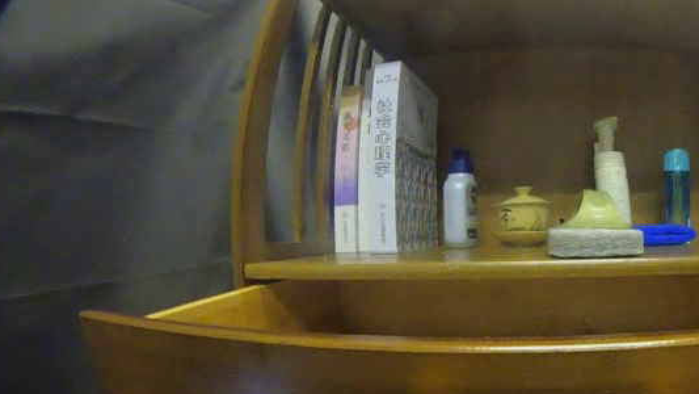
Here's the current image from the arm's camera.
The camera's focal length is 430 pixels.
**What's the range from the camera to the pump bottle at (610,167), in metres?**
About 0.487 metres.

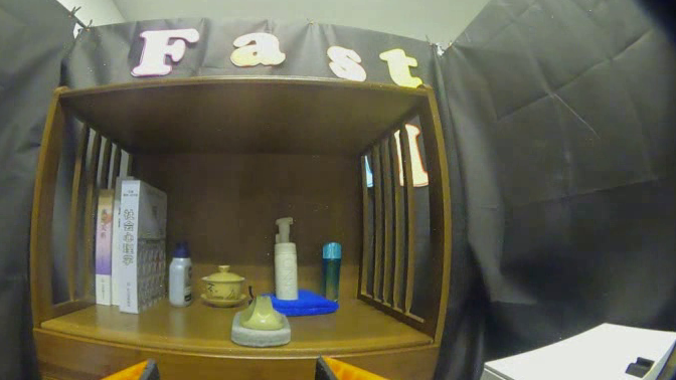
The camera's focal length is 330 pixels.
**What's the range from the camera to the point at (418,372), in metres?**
About 0.369 metres.

